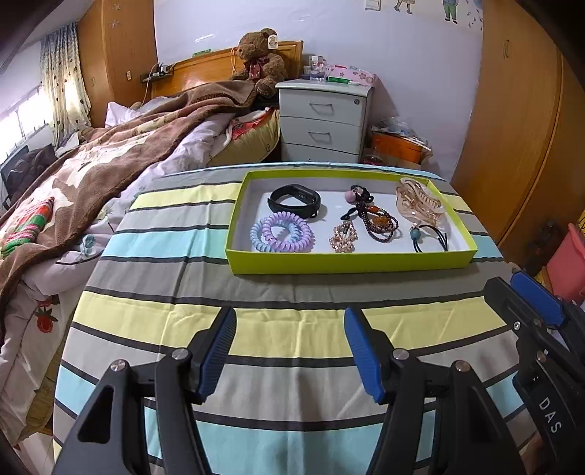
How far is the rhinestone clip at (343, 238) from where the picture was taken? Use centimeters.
24.5 centimeters

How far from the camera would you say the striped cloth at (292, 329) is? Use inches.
7.1 inches

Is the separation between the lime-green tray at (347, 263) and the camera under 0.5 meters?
yes

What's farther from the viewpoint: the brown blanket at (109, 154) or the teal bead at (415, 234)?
the brown blanket

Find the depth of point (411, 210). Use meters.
0.260 meters

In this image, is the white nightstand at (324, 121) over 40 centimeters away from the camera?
yes

